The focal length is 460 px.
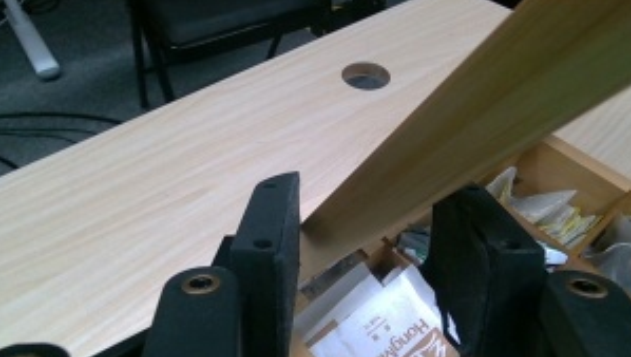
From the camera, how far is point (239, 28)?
979mm

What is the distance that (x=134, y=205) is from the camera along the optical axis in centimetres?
34.8

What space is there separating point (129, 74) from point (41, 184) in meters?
1.269

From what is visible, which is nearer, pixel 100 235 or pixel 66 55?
pixel 100 235

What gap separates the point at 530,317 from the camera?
7.5 cm

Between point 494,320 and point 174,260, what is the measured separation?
0.272 meters

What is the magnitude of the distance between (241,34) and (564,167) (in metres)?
0.827

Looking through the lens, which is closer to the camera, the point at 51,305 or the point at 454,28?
the point at 51,305

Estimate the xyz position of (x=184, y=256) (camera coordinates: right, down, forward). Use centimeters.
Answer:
(-9.0, 5.4, 31.7)

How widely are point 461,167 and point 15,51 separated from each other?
1.908 m

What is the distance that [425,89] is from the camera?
1.495ft

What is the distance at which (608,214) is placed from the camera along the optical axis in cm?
25.4

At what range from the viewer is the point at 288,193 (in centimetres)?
9.8

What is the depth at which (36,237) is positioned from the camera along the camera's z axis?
32.7 centimetres

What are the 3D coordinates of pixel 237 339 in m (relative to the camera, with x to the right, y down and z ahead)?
(-0.010, 0.021, 0.060)

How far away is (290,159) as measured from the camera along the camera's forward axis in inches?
15.17

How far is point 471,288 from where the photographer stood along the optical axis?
0.267ft

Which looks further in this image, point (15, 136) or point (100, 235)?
point (15, 136)

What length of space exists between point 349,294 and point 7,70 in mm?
1707

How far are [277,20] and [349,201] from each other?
0.991 meters

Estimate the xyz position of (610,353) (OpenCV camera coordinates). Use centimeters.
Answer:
(3.7, 2.2, 5.5)

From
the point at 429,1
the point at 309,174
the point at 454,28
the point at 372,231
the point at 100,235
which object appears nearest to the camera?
the point at 372,231

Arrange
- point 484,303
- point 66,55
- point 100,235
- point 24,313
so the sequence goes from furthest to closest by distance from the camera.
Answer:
1. point 66,55
2. point 100,235
3. point 24,313
4. point 484,303
